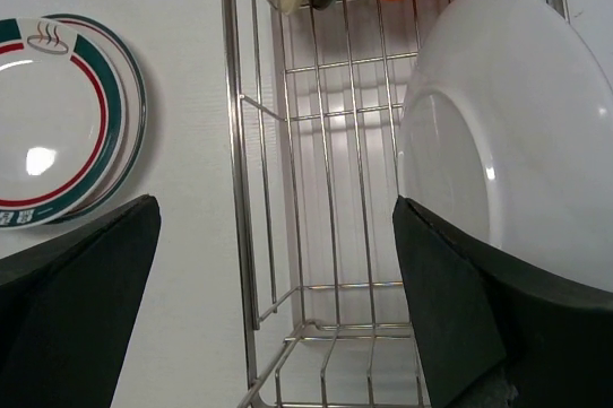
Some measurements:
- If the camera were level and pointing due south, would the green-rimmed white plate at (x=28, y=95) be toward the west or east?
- east
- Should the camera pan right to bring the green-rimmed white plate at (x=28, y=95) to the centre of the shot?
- no
